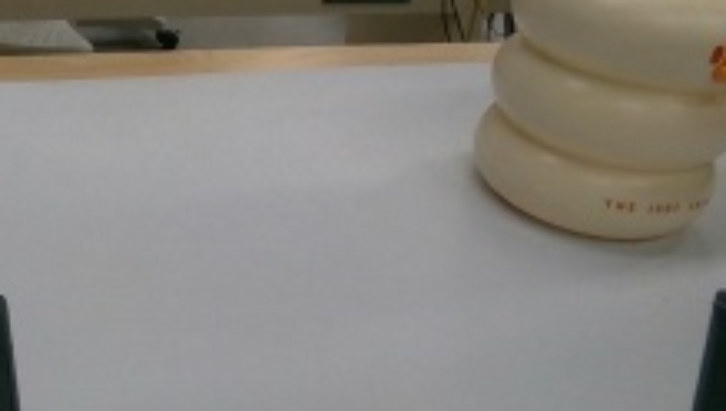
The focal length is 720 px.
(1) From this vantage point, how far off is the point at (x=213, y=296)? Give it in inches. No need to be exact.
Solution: 9 inches
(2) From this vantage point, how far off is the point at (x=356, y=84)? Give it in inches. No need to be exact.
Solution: 17 inches
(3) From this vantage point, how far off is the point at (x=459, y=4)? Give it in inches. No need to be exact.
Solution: 67 inches
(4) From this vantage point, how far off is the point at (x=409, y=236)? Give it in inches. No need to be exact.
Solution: 11 inches
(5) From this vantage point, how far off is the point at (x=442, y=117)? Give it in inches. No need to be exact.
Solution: 16 inches
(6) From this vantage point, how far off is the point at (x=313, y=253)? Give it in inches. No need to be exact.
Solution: 11 inches
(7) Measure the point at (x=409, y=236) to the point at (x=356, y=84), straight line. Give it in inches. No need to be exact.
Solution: 6 inches
